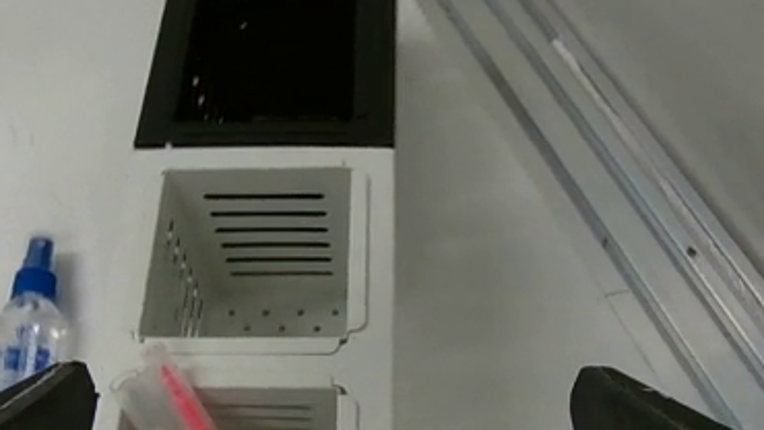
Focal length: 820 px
**In the approach direction, what's the distance between the fingertips and the slotted black-and-white three-compartment organizer at x=263, y=160? Measure in centimeters.**
16.0

**Is the pointing axis of your fingers within 4 centimeters of the slotted black-and-white three-compartment organizer at x=263, y=160?**
No.

